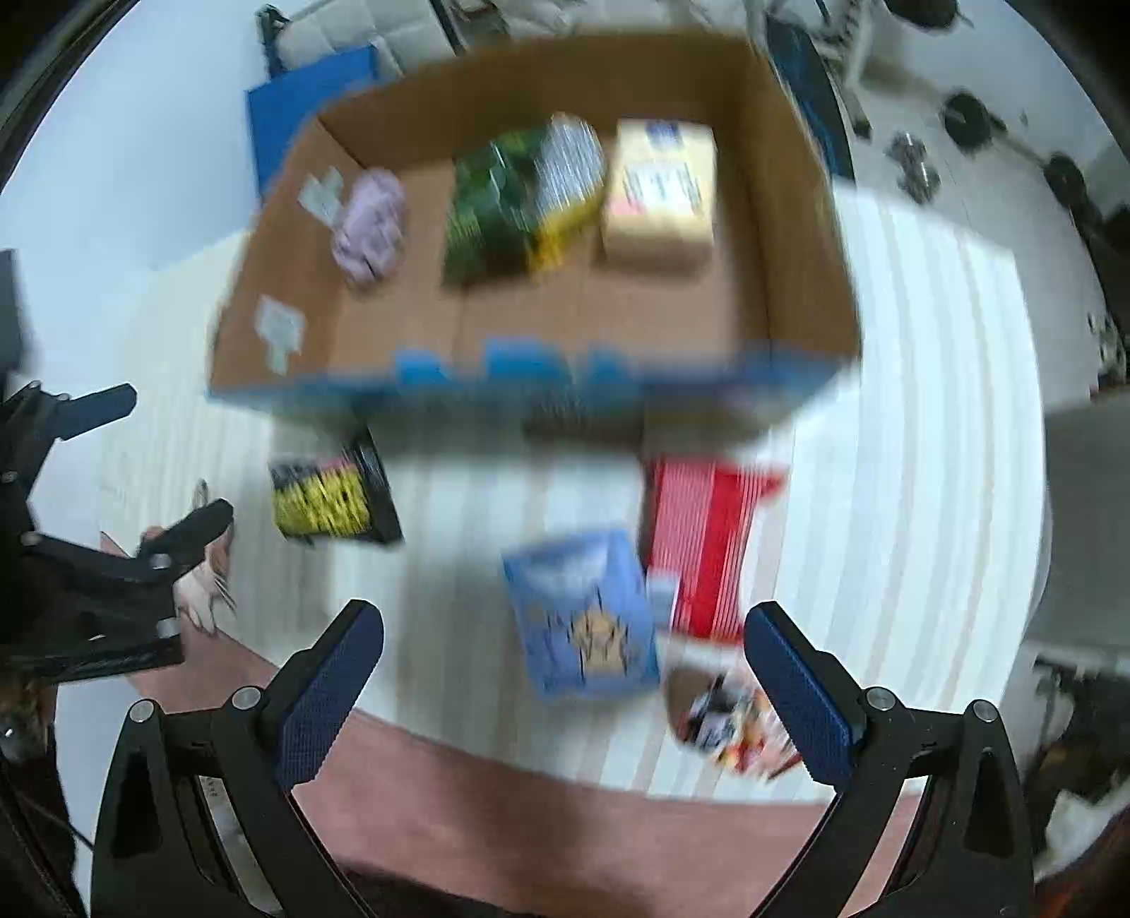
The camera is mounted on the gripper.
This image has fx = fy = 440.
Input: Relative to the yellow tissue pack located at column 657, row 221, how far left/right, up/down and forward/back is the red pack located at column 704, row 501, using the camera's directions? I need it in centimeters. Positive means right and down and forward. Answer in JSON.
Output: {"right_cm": 2.1, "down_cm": 15.2, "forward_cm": 1.2}
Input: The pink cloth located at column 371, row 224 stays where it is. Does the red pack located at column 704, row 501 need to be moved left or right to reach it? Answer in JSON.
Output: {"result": "left"}
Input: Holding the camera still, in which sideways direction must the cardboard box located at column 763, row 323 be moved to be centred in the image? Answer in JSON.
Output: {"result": "left"}
